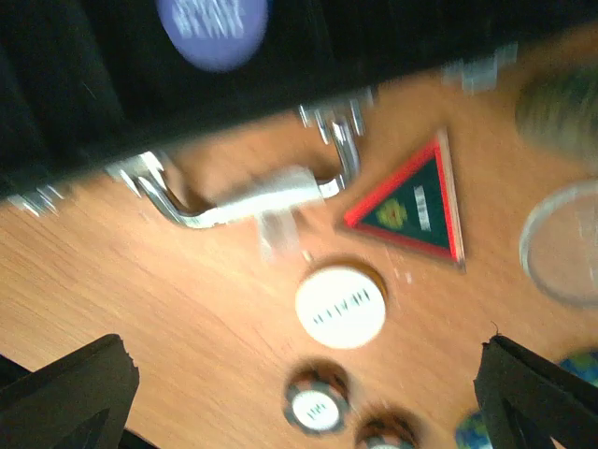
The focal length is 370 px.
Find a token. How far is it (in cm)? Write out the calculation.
Pixel: (411, 210)
Edges: (402, 244), (438, 136)
Size in the image = √((438 − 402)² + (244 − 136)²) = 114 px
Physical size ≈ 5.5 cm
Distance from the camera = focal length × physical size ÷ size in the image = 370 × 5.5 ÷ 114 = 17.9 cm
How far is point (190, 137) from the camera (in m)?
0.155
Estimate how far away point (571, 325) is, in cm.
19.0
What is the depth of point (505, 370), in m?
0.079
